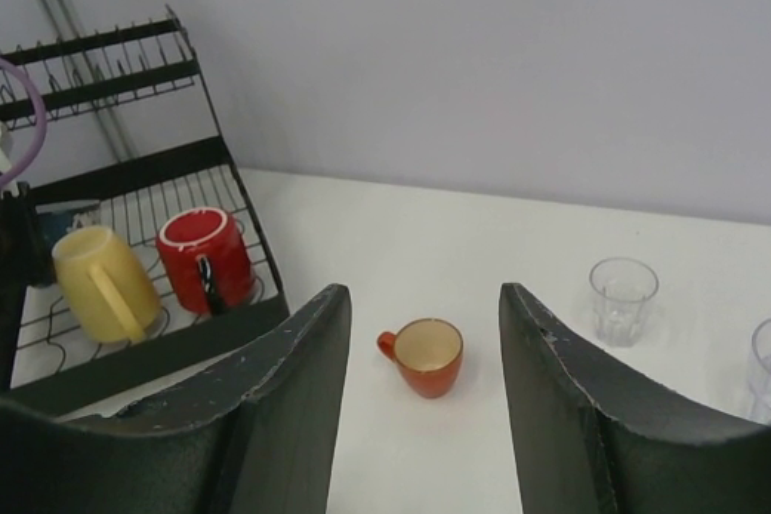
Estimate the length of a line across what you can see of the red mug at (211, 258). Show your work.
True size ≈ 8.1 cm
Opposite edges: (168, 274), (245, 247)
Size in pixels = √((245 - 168)² + (274 - 247)²) = 82 px
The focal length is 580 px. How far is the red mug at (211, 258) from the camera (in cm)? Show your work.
Distance = focal length · true size / size in pixels = 580 · 8.1 / 82 = 57.3 cm
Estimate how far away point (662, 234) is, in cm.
71.1
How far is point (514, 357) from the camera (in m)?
0.124
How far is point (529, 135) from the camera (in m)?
0.747
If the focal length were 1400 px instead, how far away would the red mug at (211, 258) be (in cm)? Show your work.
Distance = focal length · true size / size in pixels = 1400 · 8.1 / 82 = 138.3 cm
